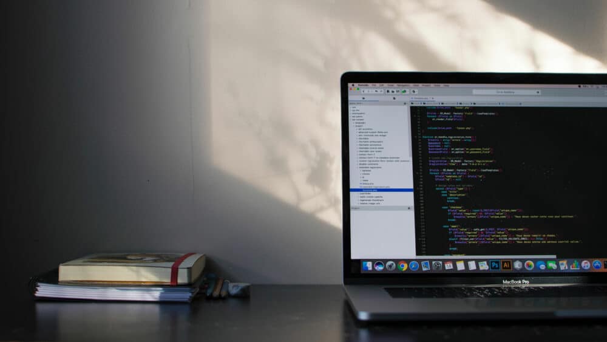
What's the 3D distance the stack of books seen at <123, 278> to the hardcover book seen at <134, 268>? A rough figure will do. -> 15 mm
